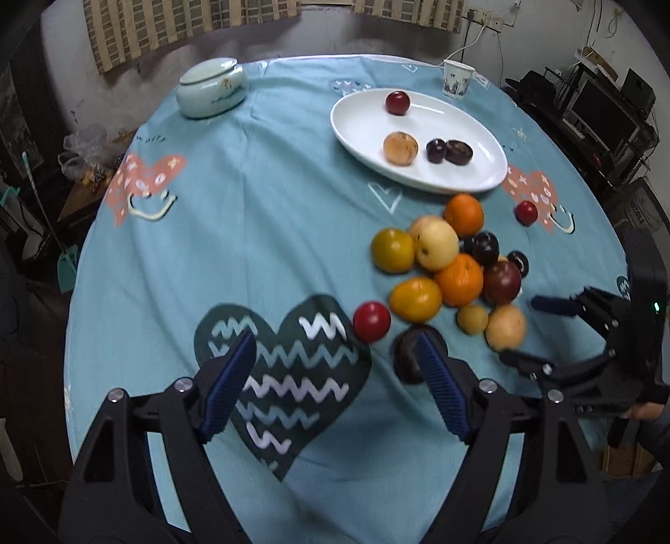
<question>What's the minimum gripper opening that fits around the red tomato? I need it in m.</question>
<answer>About 0.030 m across.</answer>
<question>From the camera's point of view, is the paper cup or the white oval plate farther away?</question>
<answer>I think the paper cup.</answer>
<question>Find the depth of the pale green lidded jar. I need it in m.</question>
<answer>0.303 m or so.</answer>
